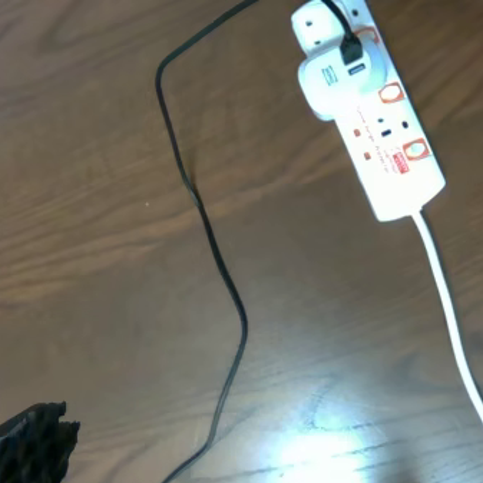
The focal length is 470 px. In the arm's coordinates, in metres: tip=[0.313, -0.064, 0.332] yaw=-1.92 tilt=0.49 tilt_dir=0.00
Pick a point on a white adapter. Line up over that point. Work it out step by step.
White adapter: at (357, 95)
Going straight down, the gripper lands at: (346, 305)
Offset right in the image ≈ 0.011 m
Offset up in the image ≈ 0.174 m
Image right, in the arm's axes = (cos(yaw), sin(yaw)) = (cos(-1.92), sin(-1.92)) = (-0.342, -0.940)
Image up, in the arm's axes = (-sin(yaw), cos(yaw)) = (0.940, -0.342)
Move = offset right × image right + offset up × image up = 0.011 × (-0.342, -0.940) + 0.174 × (0.940, -0.342) = (0.160, -0.070) m
Goal = tip + move = (0.313, -0.064) + (0.160, -0.070) = (0.473, -0.134) m
Length of the move = √(0.160² + (-0.070)²) = 0.175 m
Lined up already (within 0.02 m)? 0.175 ≥ 0.02, so no
